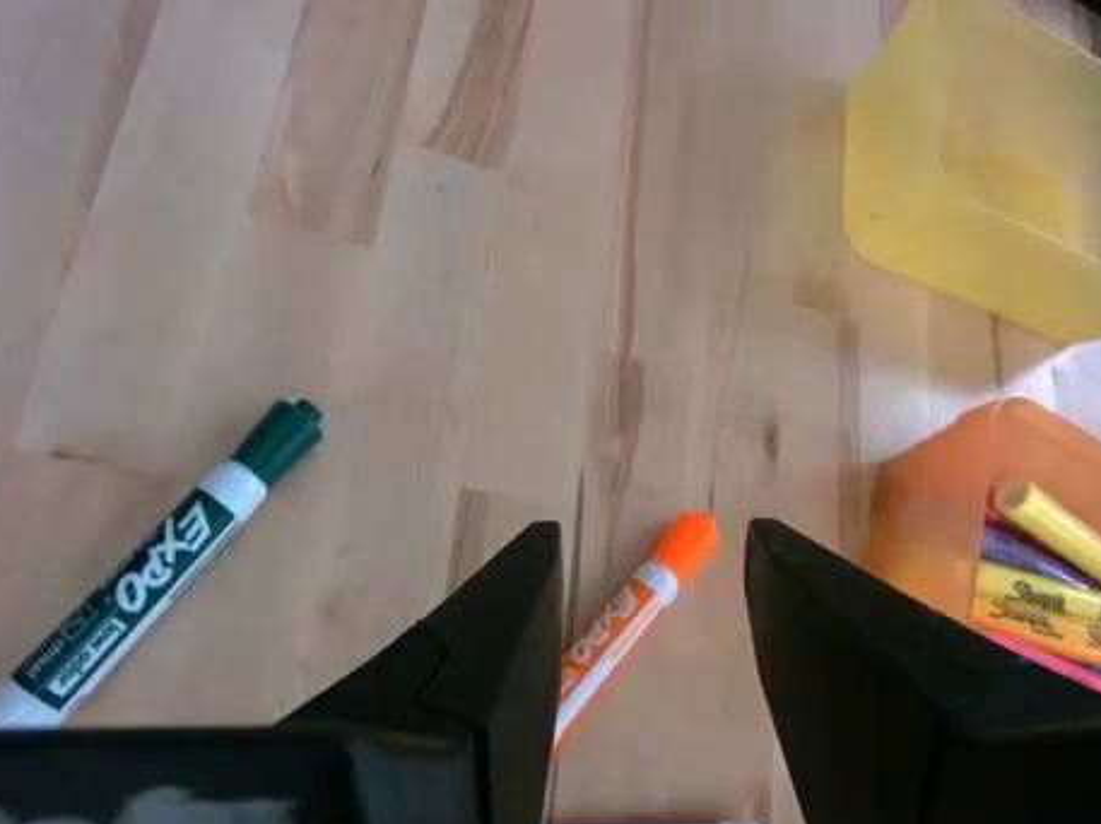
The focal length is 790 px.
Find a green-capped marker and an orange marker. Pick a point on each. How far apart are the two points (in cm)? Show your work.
Green-capped marker: at (143, 579), depth ≈ 21.1 cm
Orange marker: at (625, 613), depth ≈ 28.0 cm
Offset in the image plane ≈ 13.5 cm
Depth offset = 28.0 - 21.1 = 6.9 cm
Total distance = sqrt(offset in the image plane^2 + depth offset^2) = sqrt(13.5^2 + 6.9^2) = 15.2 cm
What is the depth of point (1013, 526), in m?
0.34
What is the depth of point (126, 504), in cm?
22.7
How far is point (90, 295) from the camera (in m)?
0.24
